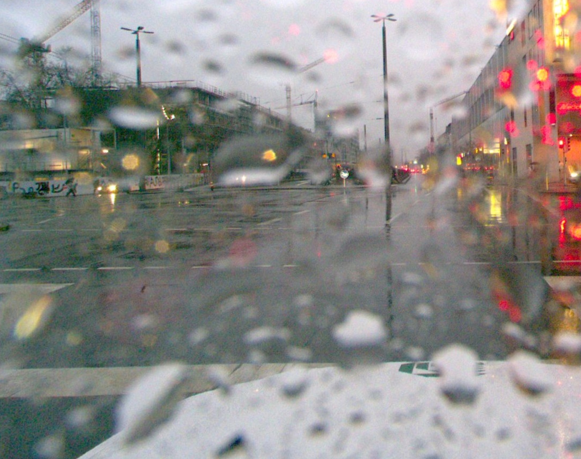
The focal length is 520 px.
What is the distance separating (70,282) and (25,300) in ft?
2.74

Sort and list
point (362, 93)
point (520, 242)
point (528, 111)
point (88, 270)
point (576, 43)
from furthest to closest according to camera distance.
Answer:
point (520, 242) → point (528, 111) → point (362, 93) → point (576, 43) → point (88, 270)

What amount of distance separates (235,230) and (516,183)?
1813 inches

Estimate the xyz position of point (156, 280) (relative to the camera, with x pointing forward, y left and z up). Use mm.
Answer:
(8005, 1675, -638)

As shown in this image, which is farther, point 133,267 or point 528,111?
point 528,111

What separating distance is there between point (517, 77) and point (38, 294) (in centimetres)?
5417

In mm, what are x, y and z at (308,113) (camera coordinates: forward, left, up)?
(39319, -1525, 8578)

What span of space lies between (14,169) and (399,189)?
5413cm

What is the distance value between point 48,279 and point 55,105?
86.6 m

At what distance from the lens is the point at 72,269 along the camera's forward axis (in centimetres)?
929

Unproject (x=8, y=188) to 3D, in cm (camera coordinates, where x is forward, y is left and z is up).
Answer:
(7667, 3312, 571)

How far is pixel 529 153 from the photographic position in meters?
50.9

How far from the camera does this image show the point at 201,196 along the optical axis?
148 ft

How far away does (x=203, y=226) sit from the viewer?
14.3 meters

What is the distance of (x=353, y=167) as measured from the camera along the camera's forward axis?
130 ft

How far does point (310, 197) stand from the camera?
4007 cm

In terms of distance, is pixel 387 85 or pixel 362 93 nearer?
pixel 362 93

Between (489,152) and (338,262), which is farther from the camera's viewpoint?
(489,152)

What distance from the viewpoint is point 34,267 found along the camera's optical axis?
944cm

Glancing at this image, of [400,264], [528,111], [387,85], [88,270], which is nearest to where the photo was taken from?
[400,264]

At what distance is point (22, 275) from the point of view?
8119 millimetres

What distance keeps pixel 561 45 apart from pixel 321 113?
1191 inches

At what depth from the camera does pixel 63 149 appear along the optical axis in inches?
2720
